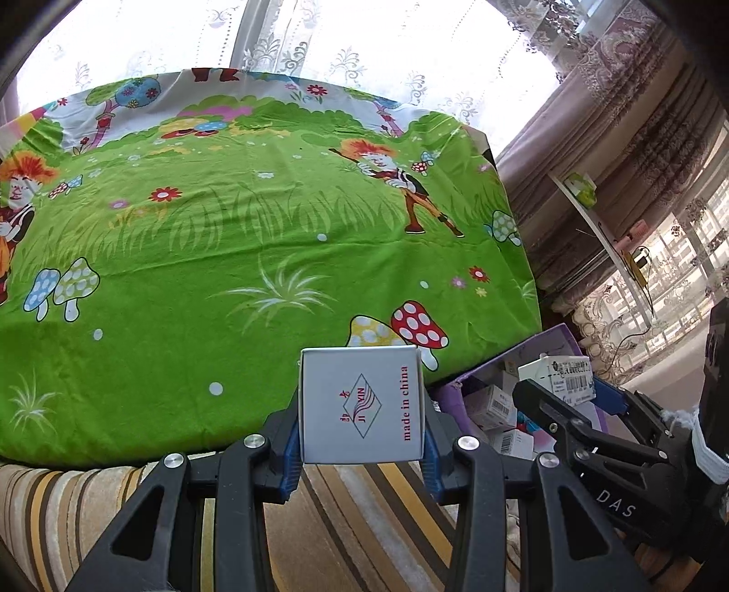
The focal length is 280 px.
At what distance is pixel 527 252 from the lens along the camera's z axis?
1.51 metres

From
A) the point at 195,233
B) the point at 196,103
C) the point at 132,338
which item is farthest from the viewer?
the point at 196,103

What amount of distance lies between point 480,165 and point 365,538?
517mm

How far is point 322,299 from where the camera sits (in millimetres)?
244

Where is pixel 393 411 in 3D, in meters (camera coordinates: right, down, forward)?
(0.011, 0.031, 0.086)

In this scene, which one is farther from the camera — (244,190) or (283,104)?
(283,104)

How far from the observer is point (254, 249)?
0.793ft

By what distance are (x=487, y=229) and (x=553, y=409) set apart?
1.257ft

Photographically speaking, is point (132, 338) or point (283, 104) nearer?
point (132, 338)

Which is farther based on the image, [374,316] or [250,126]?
[250,126]

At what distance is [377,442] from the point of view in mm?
82

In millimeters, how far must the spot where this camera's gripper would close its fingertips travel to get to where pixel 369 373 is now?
44

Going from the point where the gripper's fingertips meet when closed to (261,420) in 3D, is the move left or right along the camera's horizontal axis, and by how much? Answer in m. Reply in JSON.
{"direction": "left", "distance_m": 0.068}

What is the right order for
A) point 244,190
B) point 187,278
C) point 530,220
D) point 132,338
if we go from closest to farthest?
point 132,338
point 187,278
point 244,190
point 530,220

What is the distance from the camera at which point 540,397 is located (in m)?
0.12

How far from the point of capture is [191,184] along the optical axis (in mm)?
258

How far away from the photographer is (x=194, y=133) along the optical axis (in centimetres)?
31.4

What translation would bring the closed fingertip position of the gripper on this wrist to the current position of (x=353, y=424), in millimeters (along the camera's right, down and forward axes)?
(-2, 0, -47)

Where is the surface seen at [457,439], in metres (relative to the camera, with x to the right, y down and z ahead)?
(0.030, 0.038, 0.076)

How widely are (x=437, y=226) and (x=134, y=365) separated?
0.39 meters

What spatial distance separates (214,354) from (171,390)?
43 mm

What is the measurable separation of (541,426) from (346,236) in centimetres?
25.6

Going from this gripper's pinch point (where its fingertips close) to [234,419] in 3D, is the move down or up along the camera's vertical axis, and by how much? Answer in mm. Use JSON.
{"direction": "down", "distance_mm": 37}

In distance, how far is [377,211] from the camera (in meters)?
0.34

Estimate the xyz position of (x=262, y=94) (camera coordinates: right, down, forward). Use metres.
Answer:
(-0.192, -0.436, 0.405)

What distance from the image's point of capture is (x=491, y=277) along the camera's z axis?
366 millimetres
